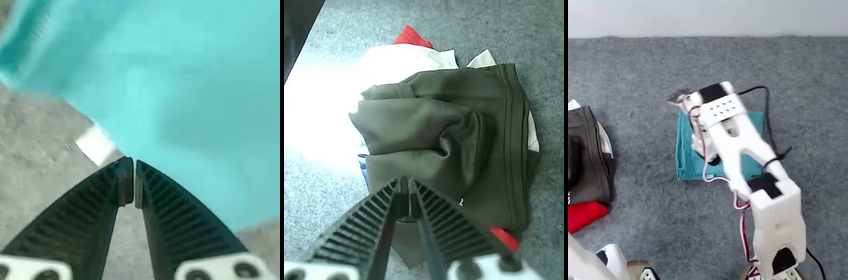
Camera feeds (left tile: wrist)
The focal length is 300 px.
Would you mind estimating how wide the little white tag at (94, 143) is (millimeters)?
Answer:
21mm, roughly.
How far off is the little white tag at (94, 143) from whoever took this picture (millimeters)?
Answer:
179mm, roughly.
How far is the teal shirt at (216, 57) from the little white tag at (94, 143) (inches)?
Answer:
I get 3.4in.
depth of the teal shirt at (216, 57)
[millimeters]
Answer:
It's about 143mm away.
